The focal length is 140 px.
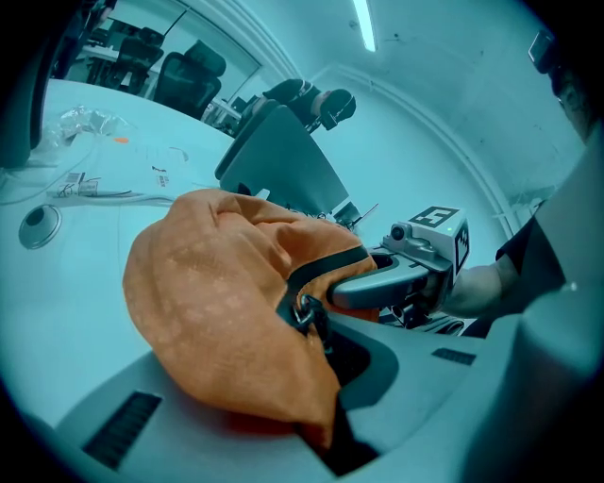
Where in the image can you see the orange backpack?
(218, 303)

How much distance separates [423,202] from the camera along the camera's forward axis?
1.654 m

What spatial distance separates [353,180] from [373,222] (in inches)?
27.73

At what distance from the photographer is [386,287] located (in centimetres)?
11.9

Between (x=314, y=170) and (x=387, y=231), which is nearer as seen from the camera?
(x=314, y=170)

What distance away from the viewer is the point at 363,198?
6.550ft

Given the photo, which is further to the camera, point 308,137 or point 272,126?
point 308,137

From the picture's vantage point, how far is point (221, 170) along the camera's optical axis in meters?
0.294

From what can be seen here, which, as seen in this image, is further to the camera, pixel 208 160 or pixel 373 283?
pixel 208 160

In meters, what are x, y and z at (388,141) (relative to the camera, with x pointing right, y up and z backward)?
(1.326, 1.532, -1.732)

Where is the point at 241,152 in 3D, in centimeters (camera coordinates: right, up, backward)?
(-13.0, 19.1, -26.3)

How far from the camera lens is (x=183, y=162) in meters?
0.267

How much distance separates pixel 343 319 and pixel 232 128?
138.7 centimetres

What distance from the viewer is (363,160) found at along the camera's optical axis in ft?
6.309

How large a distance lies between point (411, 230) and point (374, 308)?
0.119 m

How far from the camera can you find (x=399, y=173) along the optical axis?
174.2 cm

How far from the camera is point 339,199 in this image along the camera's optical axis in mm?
843

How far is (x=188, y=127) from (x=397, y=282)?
78.4 centimetres
